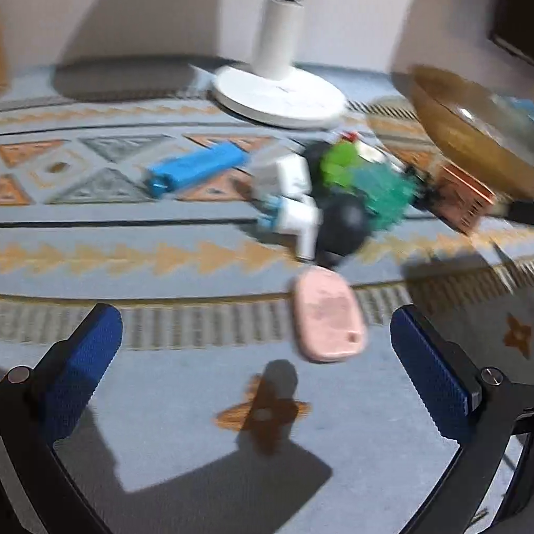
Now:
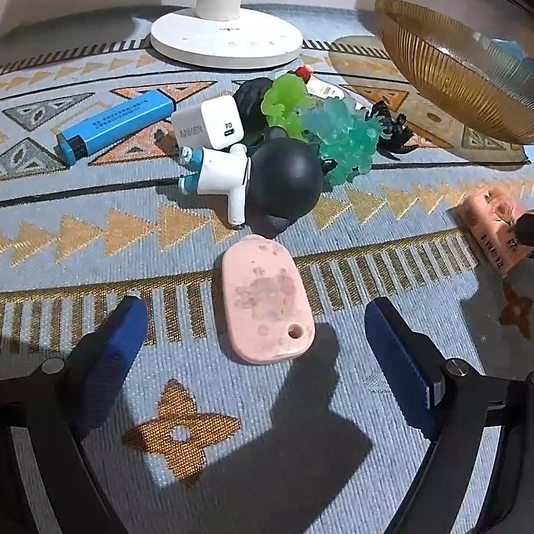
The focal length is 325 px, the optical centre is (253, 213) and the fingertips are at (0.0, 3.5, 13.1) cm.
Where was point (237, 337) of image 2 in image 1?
[310, 340]
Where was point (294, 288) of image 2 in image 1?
[350, 307]
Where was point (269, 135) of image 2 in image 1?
[330, 189]
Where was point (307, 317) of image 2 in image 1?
[359, 328]
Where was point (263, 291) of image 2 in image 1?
[329, 307]
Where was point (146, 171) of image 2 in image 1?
[227, 210]
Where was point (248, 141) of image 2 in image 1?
[310, 192]
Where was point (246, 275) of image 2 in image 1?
[316, 295]
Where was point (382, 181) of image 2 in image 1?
[412, 229]
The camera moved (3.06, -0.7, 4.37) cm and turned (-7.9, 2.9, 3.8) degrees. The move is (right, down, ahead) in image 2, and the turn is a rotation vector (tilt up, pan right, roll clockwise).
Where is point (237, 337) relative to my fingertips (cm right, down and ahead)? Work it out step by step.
Match in image 1: (310, 340)
Lens distortion: too large to triangulate
Depth: about 11.5 cm
Right of the camera: about -0.6 cm
Down from the camera: about 4.7 cm
From the fingertips = (right, down, depth) - fingertips = (-0.6, 4.7, 11.5) - (0.0, 3.5, 13.1) = (-0.6, 1.2, -1.6) cm
If I closed now, would that point be between the fingertips? yes
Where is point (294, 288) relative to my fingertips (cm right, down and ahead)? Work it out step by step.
Match in image 1: (350, 307)
Lens distortion: too large to triangulate
Depth: about 13.1 cm
Right of the camera = (x - centre x) * depth / focal length = (294 - 253) * 13.1 / 325 = 1.7 cm
Down from the camera = (y - centre y) * depth / focal length = (288 - 213) * 13.1 / 325 = 3.0 cm
From the fingertips = (right, down, depth) - fingertips = (1.7, 3.0, 13.1) - (0.0, 3.5, 13.1) = (1.7, -0.5, 0.0) cm
If I closed now, would that point be between the fingertips? yes
